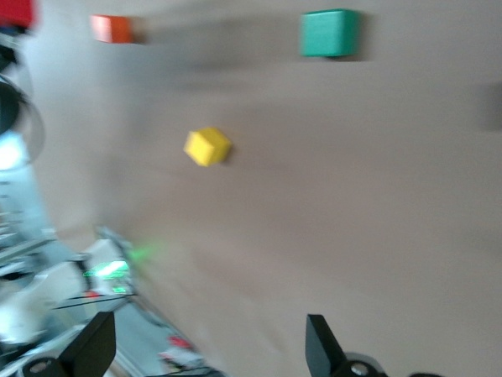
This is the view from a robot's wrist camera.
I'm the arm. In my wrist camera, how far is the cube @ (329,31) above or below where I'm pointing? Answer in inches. 9.3 inches up
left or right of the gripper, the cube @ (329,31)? right
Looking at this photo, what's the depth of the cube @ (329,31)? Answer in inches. 15.1 inches
